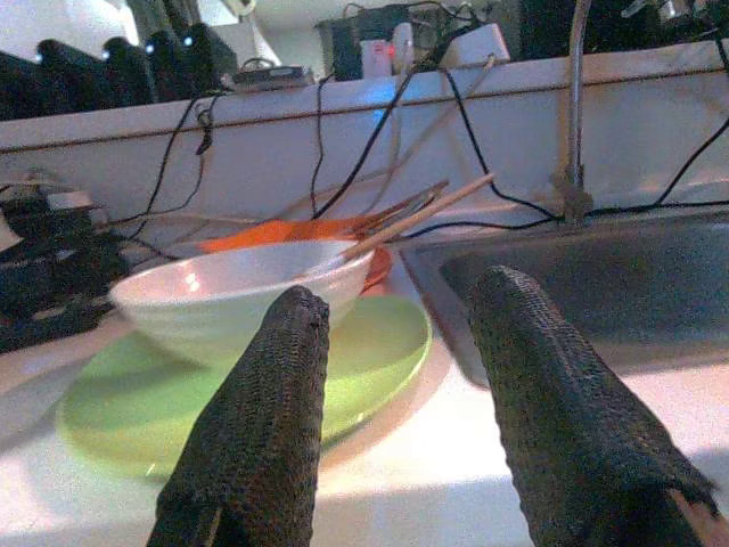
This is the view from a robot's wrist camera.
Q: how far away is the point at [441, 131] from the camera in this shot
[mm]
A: 649 millimeters
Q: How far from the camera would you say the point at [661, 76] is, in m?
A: 0.637 meters
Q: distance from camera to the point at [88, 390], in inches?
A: 10.7 inches
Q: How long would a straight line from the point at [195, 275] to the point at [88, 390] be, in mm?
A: 102 millimeters
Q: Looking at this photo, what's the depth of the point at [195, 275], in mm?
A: 336 millimeters
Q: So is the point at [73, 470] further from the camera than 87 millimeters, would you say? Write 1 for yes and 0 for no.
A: 1
